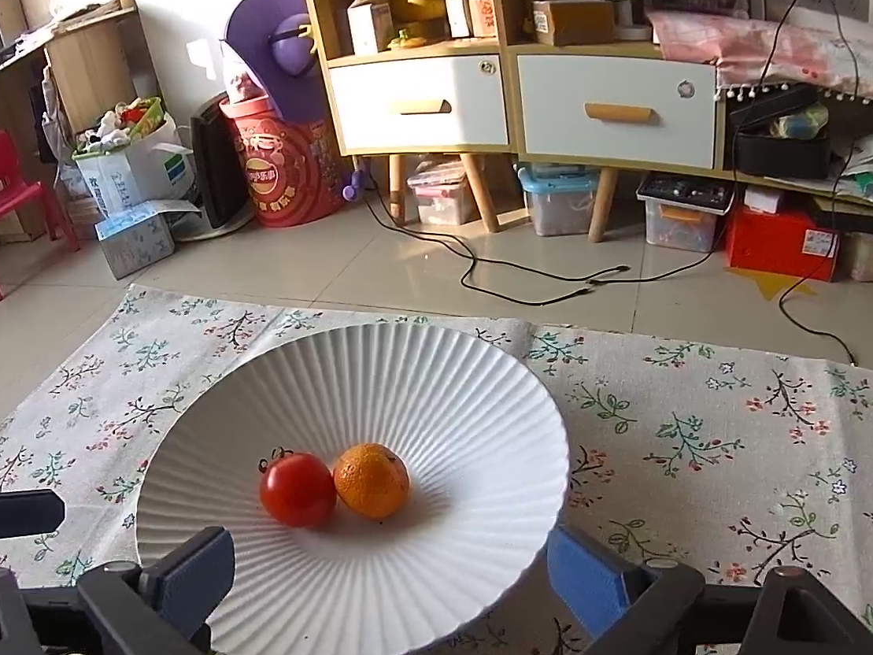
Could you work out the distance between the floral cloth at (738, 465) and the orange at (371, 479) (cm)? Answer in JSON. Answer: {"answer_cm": 19.5}
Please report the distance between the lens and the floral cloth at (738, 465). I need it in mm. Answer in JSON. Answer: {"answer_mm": 272}
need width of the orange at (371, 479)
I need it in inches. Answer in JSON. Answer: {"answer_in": 1.5}
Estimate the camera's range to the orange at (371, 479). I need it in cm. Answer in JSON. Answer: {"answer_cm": 27.3}
